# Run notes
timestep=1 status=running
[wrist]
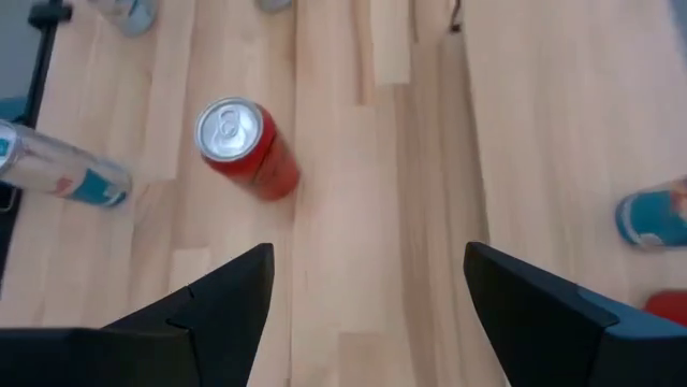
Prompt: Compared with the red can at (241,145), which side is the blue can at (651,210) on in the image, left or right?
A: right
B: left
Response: A: right

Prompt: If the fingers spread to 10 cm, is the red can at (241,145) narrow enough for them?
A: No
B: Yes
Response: B: Yes

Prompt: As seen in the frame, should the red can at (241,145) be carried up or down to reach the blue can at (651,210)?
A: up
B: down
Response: B: down

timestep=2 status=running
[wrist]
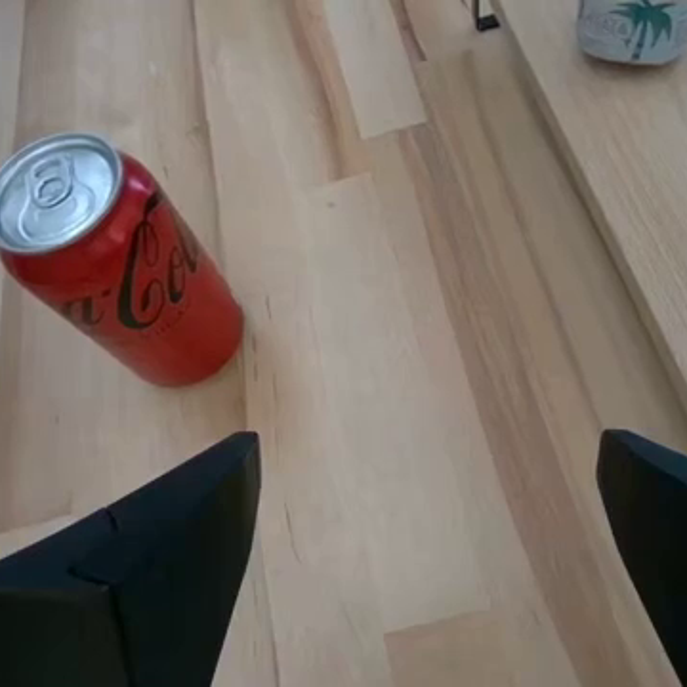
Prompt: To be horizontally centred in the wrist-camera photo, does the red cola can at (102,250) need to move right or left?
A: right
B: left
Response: A: right

